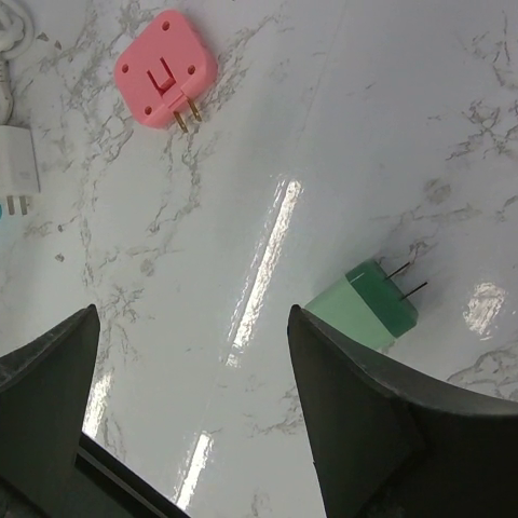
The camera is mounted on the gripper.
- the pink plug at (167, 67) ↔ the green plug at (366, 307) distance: 19.5 centimetres.
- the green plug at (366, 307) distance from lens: 21.7 centimetres.
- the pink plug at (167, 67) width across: 6.6 centimetres.
